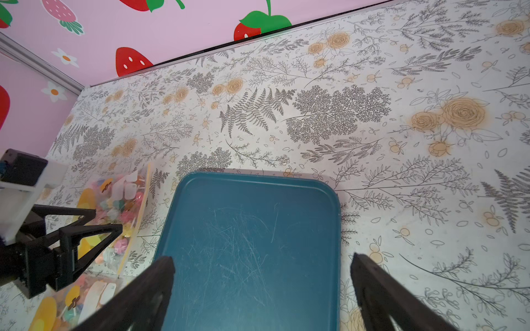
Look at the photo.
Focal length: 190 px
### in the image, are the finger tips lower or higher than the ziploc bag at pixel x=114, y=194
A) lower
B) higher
A

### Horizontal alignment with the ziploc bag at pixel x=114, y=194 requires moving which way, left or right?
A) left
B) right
A

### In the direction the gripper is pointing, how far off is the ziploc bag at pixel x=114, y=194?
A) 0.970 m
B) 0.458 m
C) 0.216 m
C

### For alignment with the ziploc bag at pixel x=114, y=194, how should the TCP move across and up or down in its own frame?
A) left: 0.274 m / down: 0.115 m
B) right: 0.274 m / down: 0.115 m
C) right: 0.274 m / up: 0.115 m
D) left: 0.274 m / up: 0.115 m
A

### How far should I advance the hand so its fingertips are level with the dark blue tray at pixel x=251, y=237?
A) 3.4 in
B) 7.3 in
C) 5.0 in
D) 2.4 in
C

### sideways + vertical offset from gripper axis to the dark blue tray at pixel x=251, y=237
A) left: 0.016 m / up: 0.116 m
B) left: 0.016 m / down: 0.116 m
B

